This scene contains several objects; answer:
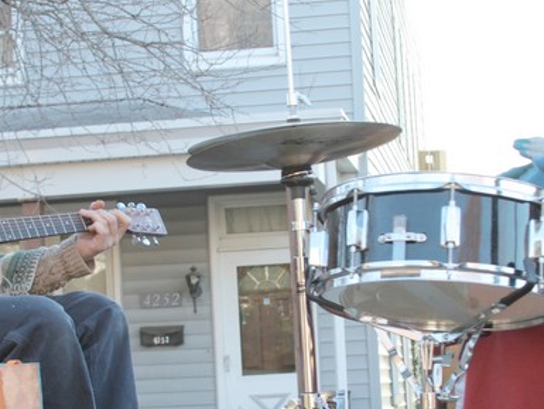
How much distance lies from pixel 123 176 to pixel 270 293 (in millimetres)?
1755

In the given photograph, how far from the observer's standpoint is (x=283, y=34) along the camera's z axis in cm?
971

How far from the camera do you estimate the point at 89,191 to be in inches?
380

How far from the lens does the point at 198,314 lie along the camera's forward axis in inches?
412

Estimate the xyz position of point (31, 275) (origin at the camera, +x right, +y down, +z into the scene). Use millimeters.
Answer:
(-650, 191, 3321)

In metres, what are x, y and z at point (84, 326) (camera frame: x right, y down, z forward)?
(-0.46, 0.30, 3.04)

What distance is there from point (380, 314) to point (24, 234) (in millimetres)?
929

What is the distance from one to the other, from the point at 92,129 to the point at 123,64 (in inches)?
45.1

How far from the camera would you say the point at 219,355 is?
10346mm

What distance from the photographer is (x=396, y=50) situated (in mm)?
15327

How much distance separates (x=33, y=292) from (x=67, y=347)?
0.71 meters

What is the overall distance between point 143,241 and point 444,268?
1414 mm

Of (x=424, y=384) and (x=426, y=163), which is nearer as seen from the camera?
(x=424, y=384)

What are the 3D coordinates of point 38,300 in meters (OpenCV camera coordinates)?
(-0.51, 0.21, 2.68)

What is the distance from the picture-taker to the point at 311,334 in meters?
3.39

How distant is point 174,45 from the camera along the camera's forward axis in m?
7.68

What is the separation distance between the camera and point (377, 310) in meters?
2.70

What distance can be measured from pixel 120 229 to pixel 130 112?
6012 mm

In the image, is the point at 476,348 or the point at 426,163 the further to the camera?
the point at 426,163

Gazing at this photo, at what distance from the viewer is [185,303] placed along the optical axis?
10.5 meters
